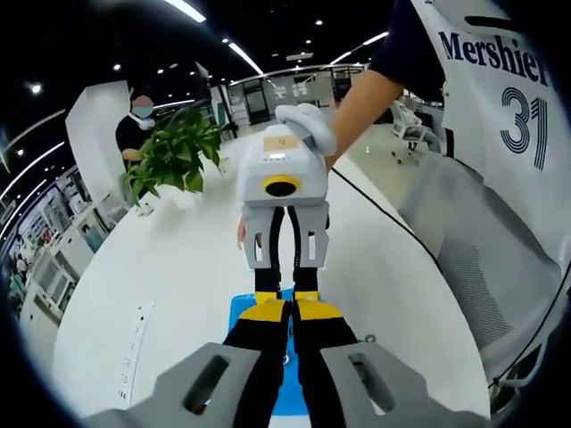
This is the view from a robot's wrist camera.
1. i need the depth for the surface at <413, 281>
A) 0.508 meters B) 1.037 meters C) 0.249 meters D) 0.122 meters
C
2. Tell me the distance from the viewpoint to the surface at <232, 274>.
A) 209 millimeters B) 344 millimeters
B
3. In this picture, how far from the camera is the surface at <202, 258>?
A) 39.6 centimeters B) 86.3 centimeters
A
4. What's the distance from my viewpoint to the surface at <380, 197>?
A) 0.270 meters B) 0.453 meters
B
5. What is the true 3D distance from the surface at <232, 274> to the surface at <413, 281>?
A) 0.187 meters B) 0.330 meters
B
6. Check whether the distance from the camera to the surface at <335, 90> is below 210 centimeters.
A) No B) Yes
A
